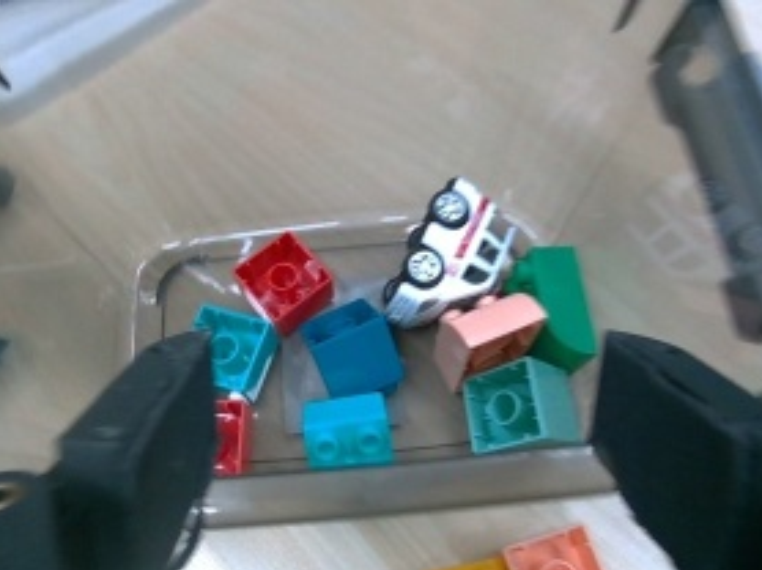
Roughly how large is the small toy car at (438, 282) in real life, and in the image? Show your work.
Actual span ≈ 6.1 cm
Edge pixels: (411, 328), (490, 199)
Span in pixels = √((490 − 411)² + (328 − 199)²) = 151 px
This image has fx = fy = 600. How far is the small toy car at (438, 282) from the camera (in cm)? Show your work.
Distance = focal length × actual span / span in pixels = 600 × 6.1 / 151 = 24.2 cm
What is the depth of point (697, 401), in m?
0.074
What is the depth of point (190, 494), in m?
0.085
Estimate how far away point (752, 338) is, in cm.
14.9
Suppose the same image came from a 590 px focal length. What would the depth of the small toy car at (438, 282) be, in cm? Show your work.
Distance = focal length × actual span / span in pixels = 590 × 6.1 / 151 = 23.8 cm
